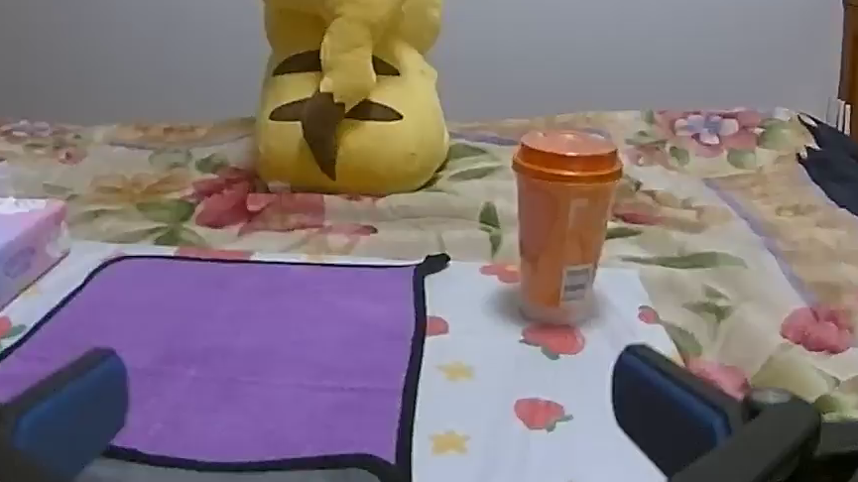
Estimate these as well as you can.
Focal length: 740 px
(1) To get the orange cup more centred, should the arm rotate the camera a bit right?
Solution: Yes.
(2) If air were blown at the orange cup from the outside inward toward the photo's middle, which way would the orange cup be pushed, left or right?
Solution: Left.
